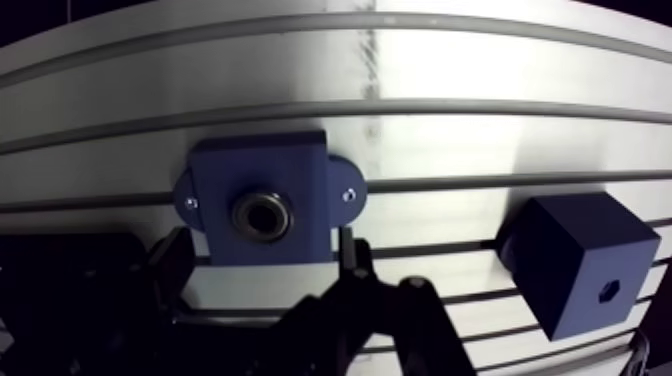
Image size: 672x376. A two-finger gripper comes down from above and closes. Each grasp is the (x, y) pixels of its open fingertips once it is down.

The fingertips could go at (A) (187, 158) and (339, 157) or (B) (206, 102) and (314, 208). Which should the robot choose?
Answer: A

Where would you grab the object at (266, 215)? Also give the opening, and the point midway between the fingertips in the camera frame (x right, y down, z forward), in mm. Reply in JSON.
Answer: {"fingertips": [[195, 199], [342, 192]], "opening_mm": 90, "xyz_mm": [-39, -1, 226]}

